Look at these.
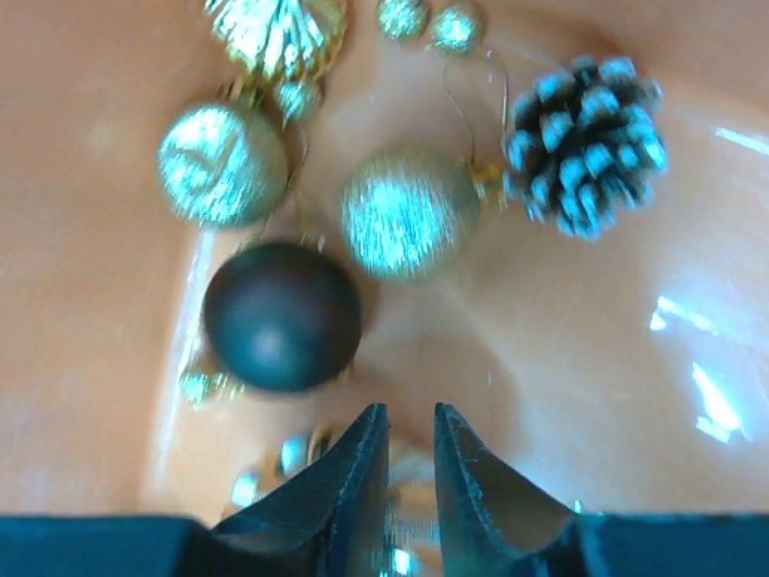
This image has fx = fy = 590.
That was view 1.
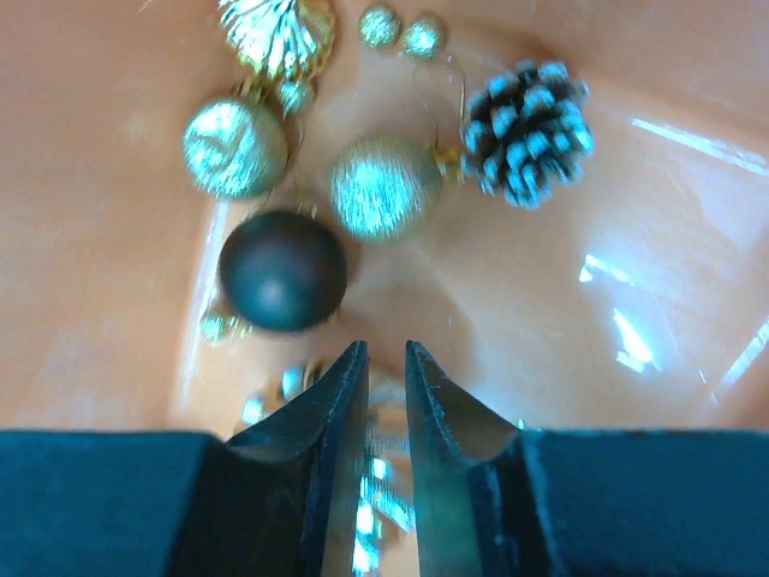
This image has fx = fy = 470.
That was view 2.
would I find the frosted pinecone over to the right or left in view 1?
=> Right
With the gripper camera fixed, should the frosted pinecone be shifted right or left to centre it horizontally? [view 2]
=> Left
